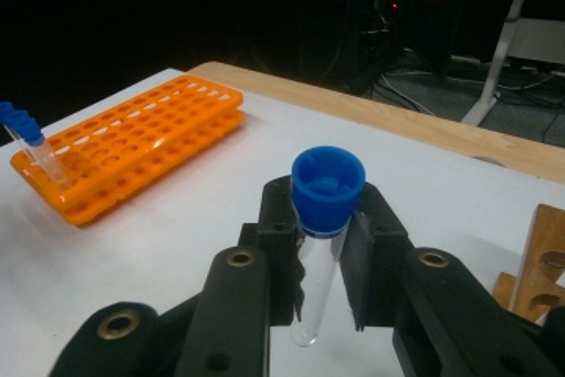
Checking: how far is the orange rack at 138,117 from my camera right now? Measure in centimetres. about 40.6 cm
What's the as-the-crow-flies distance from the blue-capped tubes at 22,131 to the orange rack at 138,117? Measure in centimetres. about 14.5 cm
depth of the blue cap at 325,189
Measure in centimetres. about 8.3 cm
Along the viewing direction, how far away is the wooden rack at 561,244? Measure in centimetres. about 17.7 cm
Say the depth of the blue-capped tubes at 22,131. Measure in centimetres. about 27.1 cm
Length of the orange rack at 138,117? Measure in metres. about 0.236 m
